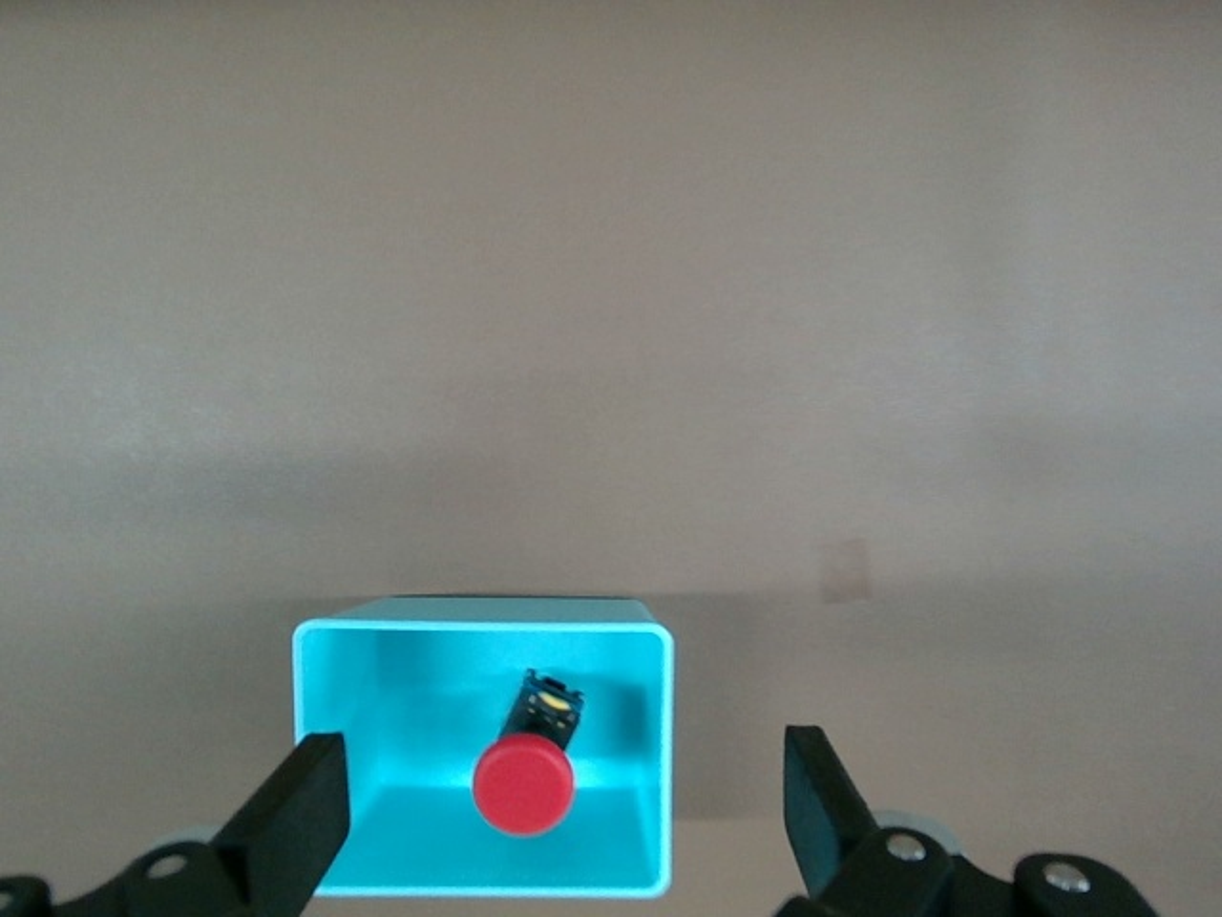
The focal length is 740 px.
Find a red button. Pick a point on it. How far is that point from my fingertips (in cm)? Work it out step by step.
Where the fingertips would meet: pixel (570, 746), depth ≈ 16.4 cm
Red button: pixel (524, 772), depth ≈ 27.0 cm
Forward = object depth − fingertip depth = 27.0 − 16.4 = 10.6 cm
Right of the fingertips ≈ -2.4 cm
Down from the fingertips ≈ 5.0 cm
Straight-line distance = √(forward² + right² + down²) = √(10.6² + (-2.4)² + 5.0²) = 12.0 cm
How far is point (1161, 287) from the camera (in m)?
0.34
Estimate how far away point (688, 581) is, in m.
0.35
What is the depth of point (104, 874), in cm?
35.1
